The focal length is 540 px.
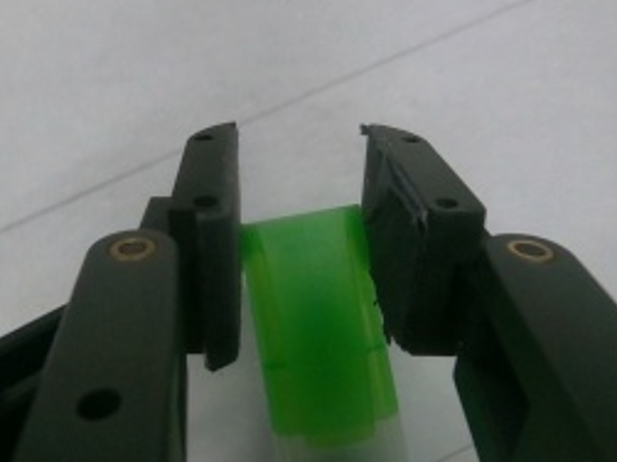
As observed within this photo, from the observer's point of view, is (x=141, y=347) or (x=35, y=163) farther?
(x=35, y=163)

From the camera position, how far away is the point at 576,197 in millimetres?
139

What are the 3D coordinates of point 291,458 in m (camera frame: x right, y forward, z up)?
(-0.003, 0.101, -0.043)

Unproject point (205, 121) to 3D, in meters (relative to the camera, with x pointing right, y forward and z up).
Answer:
(-0.028, 0.141, 0.029)

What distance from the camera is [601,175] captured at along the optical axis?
141mm

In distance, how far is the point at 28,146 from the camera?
5.44 inches

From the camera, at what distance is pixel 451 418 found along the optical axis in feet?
0.410

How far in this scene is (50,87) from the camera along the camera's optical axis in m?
0.142

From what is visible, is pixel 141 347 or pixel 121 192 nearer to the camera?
pixel 141 347

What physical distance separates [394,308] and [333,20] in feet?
0.297

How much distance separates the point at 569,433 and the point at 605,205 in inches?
3.86

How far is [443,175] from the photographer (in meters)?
0.093

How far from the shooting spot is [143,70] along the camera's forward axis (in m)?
0.144

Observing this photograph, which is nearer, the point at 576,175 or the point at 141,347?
the point at 141,347

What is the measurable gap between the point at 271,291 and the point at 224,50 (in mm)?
78

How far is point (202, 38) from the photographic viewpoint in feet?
0.480

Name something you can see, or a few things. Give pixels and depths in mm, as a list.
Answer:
- glue stick (323, 332): 101 mm

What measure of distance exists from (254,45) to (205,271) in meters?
0.085
